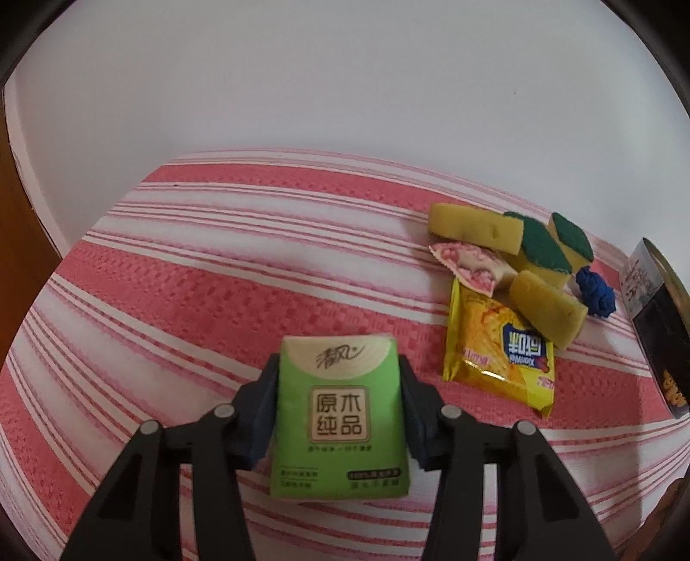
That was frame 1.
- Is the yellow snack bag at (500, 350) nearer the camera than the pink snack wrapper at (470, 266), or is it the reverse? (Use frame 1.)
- The yellow snack bag.
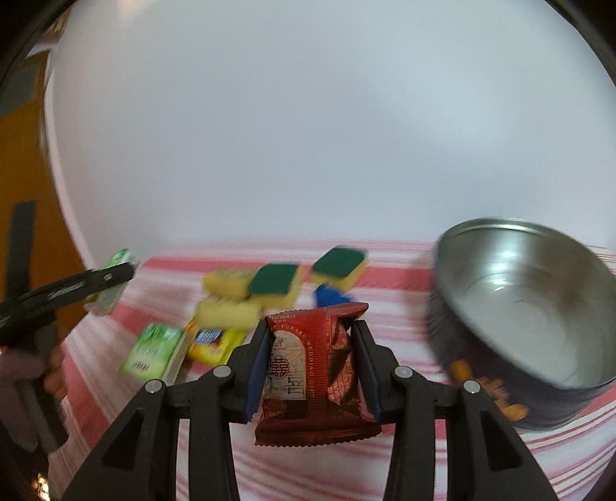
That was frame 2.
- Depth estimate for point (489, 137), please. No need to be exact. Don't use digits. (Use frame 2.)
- Twenty-four centimetres.
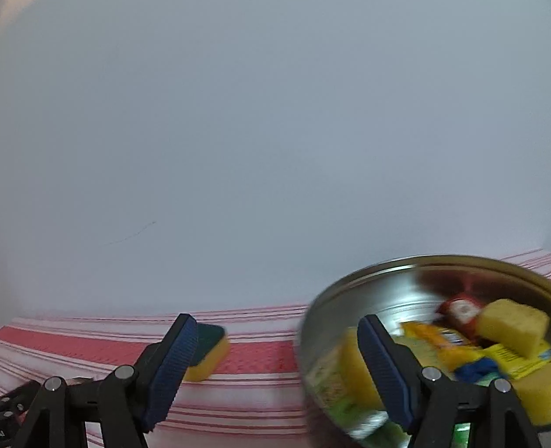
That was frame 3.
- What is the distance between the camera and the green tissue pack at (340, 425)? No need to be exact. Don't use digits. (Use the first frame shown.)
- Eight centimetres.
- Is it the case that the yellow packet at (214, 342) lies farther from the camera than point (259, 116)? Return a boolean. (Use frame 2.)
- False
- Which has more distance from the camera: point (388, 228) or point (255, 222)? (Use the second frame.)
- Point (255, 222).
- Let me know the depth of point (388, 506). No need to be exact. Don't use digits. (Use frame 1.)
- Nine centimetres.
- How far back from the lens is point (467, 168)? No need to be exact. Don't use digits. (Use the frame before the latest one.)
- Twenty-eight centimetres.
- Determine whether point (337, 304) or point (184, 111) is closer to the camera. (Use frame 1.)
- Point (337, 304).
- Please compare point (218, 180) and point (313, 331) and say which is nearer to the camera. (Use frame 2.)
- Point (313, 331).
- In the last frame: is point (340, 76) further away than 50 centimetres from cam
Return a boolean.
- False
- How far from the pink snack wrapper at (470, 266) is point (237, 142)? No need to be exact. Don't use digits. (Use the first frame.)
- Thirty-six centimetres.
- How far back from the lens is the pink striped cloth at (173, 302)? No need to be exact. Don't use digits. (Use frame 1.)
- Fifteen centimetres.
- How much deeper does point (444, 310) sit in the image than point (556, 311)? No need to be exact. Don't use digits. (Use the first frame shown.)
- Five centimetres.
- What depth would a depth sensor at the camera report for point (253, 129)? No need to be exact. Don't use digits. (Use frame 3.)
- Thirty-two centimetres.
